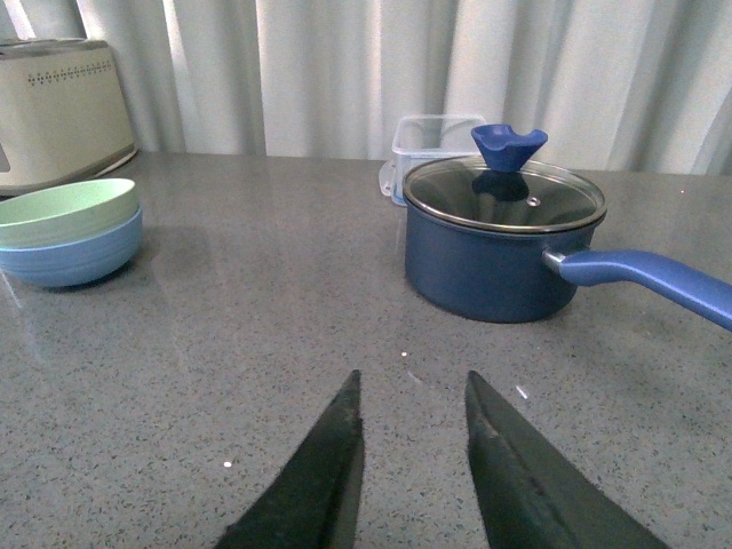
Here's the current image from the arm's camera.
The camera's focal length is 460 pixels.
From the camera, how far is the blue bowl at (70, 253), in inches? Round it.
15
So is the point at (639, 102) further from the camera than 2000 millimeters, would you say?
No.
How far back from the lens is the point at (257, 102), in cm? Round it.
78
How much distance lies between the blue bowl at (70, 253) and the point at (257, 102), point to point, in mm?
495
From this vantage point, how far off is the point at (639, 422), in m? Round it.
0.29
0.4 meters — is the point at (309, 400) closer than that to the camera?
Yes.
